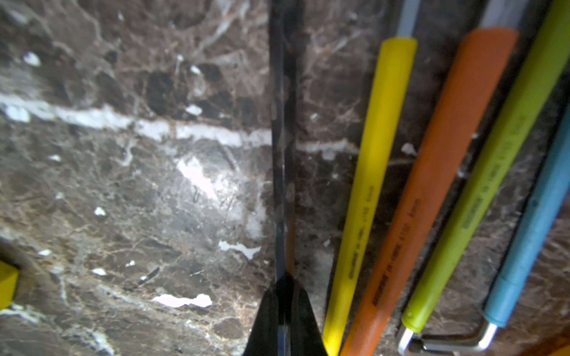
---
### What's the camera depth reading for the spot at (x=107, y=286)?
The depth is 10.3 centimetres.

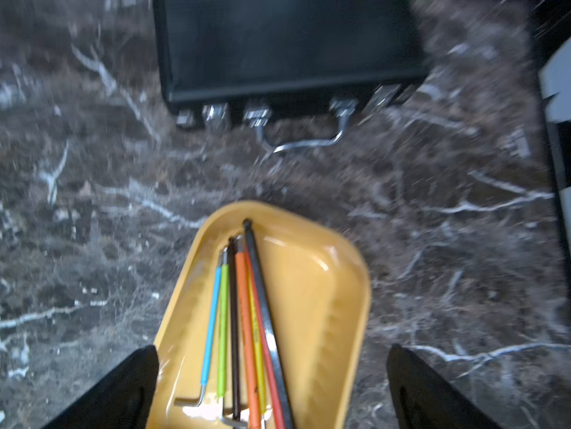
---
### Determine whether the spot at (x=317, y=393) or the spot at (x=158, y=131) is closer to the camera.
The spot at (x=317, y=393) is closest.

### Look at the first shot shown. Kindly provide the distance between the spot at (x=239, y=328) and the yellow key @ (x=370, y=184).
approx 9.7 centimetres

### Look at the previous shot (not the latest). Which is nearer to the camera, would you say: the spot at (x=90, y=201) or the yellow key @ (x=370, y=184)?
The yellow key @ (x=370, y=184), by the look of it.

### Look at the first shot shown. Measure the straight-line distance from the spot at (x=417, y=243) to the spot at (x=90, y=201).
About 12.8 centimetres apart.

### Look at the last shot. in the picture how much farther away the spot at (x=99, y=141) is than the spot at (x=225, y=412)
The gap is 3.7 centimetres.

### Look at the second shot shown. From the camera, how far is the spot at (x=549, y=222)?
Approximately 32.1 centimetres.

